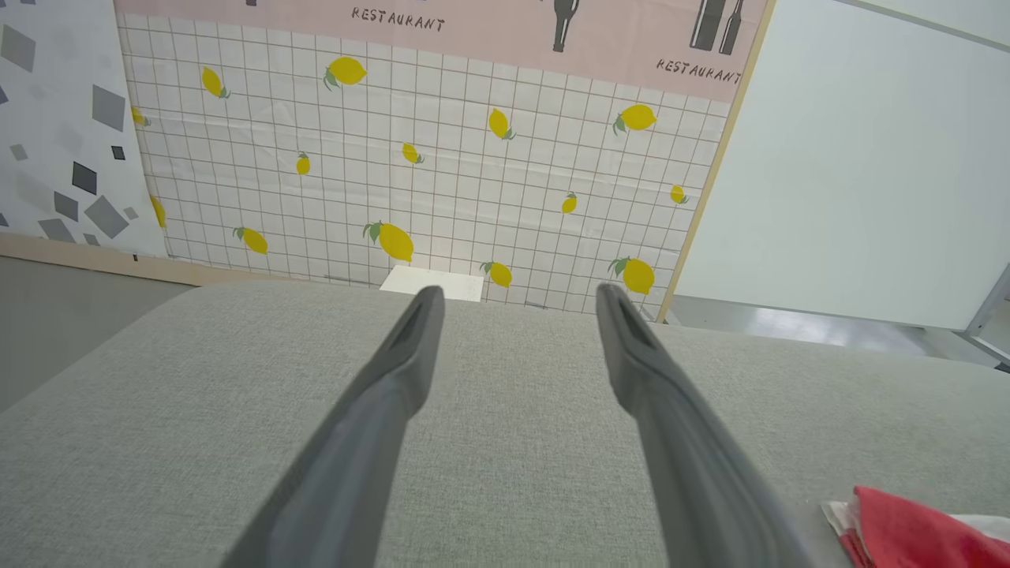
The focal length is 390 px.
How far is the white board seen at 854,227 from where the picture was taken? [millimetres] around 1064 millimetres
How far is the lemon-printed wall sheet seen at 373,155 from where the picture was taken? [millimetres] around 820 millimetres
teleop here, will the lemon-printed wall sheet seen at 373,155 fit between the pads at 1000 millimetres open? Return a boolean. true
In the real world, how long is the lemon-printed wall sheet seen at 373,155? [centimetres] around 123.5 centimetres
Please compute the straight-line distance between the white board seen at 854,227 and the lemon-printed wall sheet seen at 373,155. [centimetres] around 130.5 centimetres
